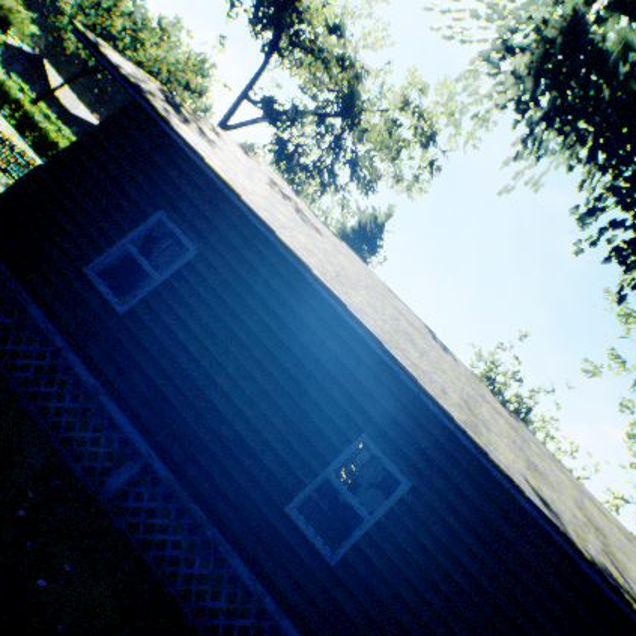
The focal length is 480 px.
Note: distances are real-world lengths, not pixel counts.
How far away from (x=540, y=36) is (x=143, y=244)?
379 inches

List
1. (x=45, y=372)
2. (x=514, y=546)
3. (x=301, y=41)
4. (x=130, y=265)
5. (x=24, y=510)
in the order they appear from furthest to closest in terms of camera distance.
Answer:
(x=301, y=41) > (x=130, y=265) > (x=45, y=372) > (x=514, y=546) > (x=24, y=510)

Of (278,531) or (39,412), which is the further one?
(39,412)

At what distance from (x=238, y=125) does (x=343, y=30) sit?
6949 mm

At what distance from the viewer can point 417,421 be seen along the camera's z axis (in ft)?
23.8

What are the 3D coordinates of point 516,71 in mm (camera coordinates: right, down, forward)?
(3296, -4076, 7630)

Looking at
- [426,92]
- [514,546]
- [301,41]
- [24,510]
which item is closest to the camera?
[24,510]

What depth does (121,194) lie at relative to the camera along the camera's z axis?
337 inches

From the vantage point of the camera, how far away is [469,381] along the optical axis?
10.5 metres

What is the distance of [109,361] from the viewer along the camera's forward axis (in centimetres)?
787

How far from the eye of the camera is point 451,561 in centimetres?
676

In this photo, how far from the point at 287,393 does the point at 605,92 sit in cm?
869

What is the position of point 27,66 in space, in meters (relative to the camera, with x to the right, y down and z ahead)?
(-45.72, -39.99, 81.11)

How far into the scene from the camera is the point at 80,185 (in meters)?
8.65

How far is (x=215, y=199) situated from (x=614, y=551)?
8.67 meters

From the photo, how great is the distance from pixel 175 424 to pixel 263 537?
2.12 metres

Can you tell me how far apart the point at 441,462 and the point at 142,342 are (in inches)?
197

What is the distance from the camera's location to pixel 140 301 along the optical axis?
318 inches

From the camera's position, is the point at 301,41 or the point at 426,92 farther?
the point at 301,41

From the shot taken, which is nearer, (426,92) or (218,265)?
(218,265)

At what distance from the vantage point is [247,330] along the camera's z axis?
7812 mm

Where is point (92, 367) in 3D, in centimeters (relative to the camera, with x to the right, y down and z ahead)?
(-346, 77, 786)

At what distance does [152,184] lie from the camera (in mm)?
8559
